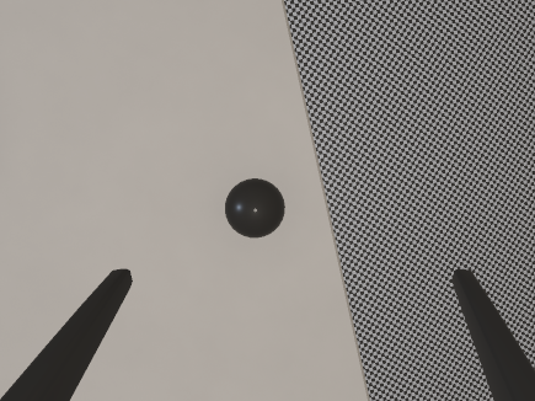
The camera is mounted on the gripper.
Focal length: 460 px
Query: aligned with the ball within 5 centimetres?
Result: No.
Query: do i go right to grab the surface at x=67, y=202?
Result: No.
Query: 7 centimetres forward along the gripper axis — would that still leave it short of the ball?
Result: Yes.
